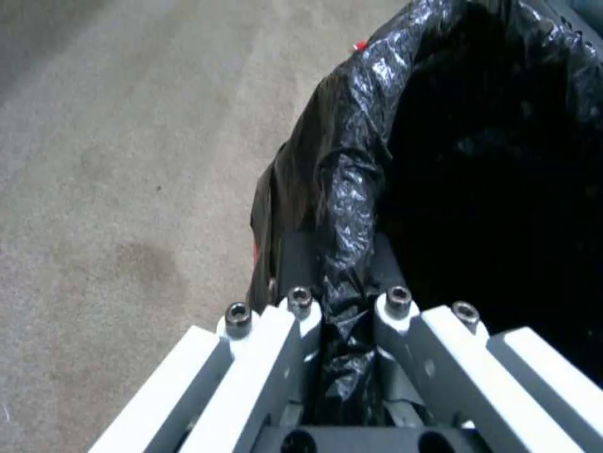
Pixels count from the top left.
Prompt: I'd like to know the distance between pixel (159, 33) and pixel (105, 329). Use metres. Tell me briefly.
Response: Around 0.514 meters, point to point.

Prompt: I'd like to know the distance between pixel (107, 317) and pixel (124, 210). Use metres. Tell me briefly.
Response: Around 0.128 meters, point to point.

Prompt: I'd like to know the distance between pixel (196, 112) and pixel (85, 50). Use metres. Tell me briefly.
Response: Around 0.214 meters, point to point.

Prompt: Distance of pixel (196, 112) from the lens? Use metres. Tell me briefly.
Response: Roughly 0.606 meters from the viewpoint.

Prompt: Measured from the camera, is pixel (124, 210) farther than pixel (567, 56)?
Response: Yes.

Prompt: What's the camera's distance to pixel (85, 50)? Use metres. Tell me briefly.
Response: Depth: 0.566 meters.

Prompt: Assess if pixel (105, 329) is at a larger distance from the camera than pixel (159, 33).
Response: No.

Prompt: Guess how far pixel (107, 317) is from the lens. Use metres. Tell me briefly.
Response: 0.386 meters, roughly.

